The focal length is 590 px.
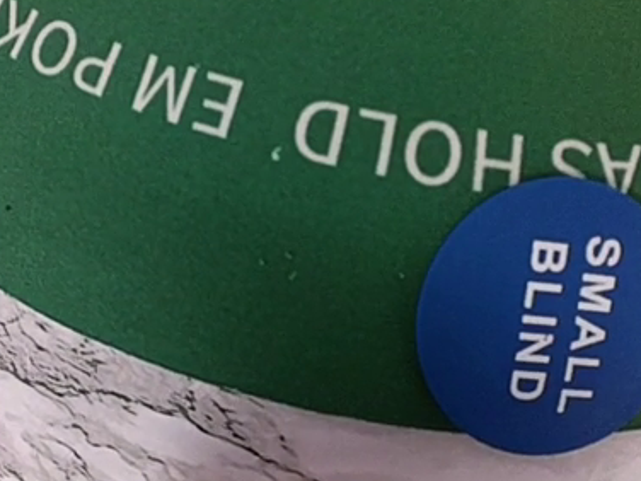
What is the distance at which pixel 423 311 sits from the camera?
9.5cm

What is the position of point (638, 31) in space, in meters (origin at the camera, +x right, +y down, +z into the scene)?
(0.056, -0.037, 0.088)

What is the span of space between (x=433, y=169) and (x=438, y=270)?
16 millimetres

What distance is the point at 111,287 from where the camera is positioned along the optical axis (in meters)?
0.104

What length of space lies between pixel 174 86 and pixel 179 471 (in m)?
0.075

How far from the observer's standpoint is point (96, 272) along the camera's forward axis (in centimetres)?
10.3

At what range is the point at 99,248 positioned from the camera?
103 mm

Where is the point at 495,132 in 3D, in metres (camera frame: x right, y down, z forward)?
(0.029, -0.018, 0.093)

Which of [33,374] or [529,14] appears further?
[33,374]

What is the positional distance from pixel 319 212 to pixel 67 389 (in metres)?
0.064

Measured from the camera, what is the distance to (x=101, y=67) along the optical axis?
0.098m

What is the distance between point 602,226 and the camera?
0.295 feet

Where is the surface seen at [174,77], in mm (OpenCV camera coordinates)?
(-25, -28, 97)

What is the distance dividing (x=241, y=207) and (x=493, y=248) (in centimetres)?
4.2

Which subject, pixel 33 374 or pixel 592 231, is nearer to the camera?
pixel 592 231

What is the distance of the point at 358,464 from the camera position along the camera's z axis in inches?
4.18

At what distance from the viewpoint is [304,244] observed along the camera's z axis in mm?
99

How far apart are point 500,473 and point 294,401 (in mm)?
43

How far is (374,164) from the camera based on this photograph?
0.096 m

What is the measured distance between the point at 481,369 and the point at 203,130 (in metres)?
0.062
